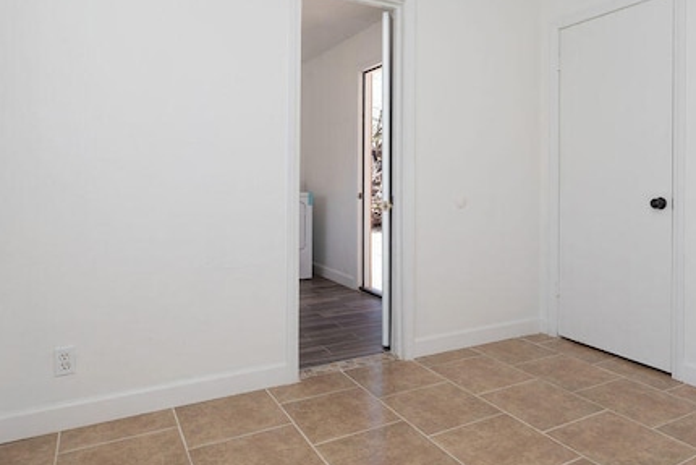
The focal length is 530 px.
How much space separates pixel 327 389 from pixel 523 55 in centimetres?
257

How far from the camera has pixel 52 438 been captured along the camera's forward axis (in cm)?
242

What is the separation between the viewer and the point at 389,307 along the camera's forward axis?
3403mm

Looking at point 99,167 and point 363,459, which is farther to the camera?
point 99,167

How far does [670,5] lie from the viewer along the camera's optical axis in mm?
2723

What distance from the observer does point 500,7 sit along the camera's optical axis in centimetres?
347

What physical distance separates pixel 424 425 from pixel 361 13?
353cm

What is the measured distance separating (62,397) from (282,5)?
2.14 meters

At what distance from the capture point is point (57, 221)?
245 centimetres

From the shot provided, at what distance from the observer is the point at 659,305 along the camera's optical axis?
2.87m

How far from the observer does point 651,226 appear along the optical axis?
289cm

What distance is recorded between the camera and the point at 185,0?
2.61m

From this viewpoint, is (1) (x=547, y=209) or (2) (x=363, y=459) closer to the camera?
(2) (x=363, y=459)

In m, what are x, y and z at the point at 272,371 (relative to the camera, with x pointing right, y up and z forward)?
(-0.39, -0.75, 2.91)

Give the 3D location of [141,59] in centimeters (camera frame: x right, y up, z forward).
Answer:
(-94, 80, 255)

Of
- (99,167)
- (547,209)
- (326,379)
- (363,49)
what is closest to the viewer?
(99,167)

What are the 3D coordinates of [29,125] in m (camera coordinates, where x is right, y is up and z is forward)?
(-1.33, 0.45, 2.39)

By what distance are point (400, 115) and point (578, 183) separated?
4.22 ft

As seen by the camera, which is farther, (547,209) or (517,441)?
(547,209)

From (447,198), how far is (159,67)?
1.80 metres

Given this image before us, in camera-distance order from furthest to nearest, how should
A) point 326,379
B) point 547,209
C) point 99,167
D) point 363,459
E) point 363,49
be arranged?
1. point 363,49
2. point 547,209
3. point 326,379
4. point 99,167
5. point 363,459

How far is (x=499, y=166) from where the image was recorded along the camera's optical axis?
11.6ft

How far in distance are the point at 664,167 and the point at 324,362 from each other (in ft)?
7.54
